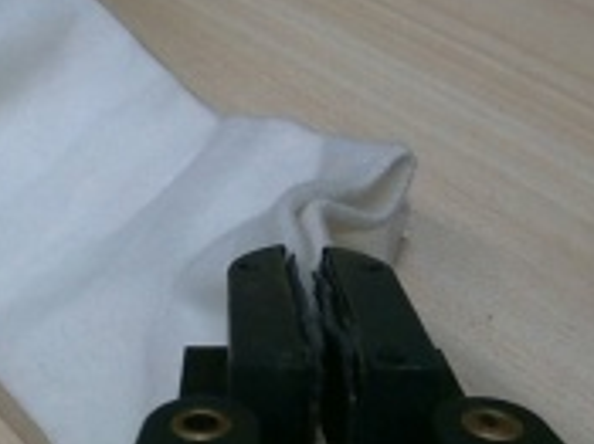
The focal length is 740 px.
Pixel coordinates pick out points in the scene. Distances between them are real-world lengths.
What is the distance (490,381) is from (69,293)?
0.306 feet

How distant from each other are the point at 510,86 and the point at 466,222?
41 millimetres

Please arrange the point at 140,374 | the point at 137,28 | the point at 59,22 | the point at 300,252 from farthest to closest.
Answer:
the point at 137,28
the point at 59,22
the point at 140,374
the point at 300,252

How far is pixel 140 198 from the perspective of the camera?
0.576ft

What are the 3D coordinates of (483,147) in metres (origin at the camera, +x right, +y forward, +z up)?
(0.044, 0.179, 0.017)

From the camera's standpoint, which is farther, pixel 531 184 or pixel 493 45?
pixel 493 45

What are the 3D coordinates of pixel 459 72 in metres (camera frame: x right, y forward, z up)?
(0.040, 0.192, 0.037)

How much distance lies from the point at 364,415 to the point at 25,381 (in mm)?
104

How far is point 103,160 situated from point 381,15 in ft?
0.28

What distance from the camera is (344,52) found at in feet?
0.65

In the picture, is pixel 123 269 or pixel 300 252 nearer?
pixel 300 252

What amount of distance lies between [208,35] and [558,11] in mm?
92

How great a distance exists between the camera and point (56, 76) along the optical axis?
0.19 meters

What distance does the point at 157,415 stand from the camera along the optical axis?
0.07m

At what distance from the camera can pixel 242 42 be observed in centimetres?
20.5

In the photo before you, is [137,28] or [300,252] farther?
[137,28]

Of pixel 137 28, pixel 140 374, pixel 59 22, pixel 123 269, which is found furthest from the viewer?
pixel 137 28

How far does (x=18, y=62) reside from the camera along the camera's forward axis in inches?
7.25

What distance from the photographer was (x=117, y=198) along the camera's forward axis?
0.18 m

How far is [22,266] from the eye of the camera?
6.71 inches

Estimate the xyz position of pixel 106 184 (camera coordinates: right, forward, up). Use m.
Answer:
(-0.047, 0.178, 0.009)

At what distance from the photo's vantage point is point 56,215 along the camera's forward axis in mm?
176
